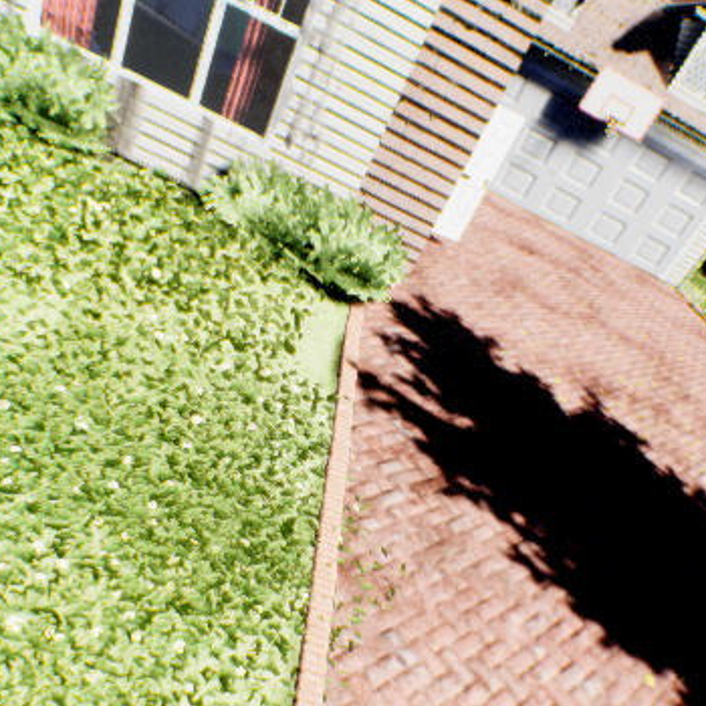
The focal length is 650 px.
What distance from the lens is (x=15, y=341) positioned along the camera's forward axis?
5.48 m

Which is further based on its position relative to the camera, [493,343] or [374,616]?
[493,343]

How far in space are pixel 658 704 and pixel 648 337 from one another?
9.49 m

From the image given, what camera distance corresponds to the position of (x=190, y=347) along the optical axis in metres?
6.33

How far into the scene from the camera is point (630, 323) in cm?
1377

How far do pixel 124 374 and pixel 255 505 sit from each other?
1692 mm

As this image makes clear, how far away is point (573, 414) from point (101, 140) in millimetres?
6911

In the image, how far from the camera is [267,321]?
712 centimetres

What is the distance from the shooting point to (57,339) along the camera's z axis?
5.65 metres

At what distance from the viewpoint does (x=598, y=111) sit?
658 inches

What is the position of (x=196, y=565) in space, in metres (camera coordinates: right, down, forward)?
(-1.14, 1.55, 4.52)

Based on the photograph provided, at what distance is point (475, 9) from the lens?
26.1 ft

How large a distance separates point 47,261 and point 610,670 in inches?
248

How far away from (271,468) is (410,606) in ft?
5.47

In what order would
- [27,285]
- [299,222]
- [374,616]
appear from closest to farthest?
[374,616], [27,285], [299,222]

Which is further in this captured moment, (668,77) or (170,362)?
(668,77)

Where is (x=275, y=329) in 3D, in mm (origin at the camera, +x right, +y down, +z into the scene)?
(-853, -214, 7227)

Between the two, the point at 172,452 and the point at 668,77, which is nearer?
the point at 172,452

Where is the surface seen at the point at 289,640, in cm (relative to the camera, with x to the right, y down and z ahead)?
(-46, 207, 440)

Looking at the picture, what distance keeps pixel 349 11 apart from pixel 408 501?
528 centimetres

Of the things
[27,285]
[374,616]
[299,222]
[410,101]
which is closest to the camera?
[374,616]

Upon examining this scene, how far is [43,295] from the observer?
594 centimetres

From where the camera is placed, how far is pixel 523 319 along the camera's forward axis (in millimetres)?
11001
